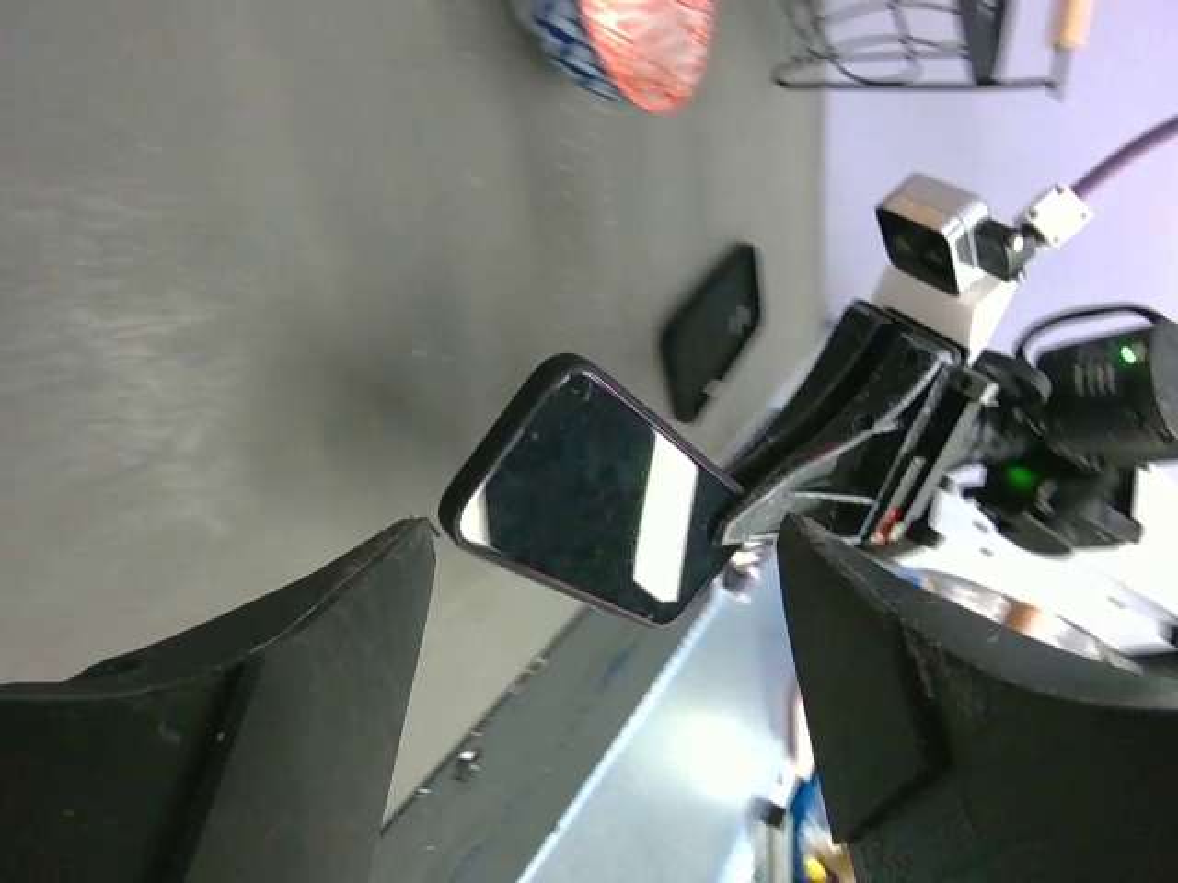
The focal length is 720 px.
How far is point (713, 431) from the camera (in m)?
0.57
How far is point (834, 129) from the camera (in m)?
0.71
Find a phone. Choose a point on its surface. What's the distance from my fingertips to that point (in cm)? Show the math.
Where the fingertips would meet: at (603, 535), depth ≈ 14.9 cm
Phone: at (582, 495), depth ≈ 25.8 cm
Forward = object depth - fingertip depth = 25.8 - 14.9 = 10.9 cm
Right of the fingertips ≈ -0.7 cm
Down from the fingertips ≈ 0.0 cm
Distance = sqrt(forward^2 + right^2 + down^2) = sqrt(10.9^2 + (-0.7)^2 + 0.0^2) = 10.9 cm
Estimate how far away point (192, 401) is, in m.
0.22
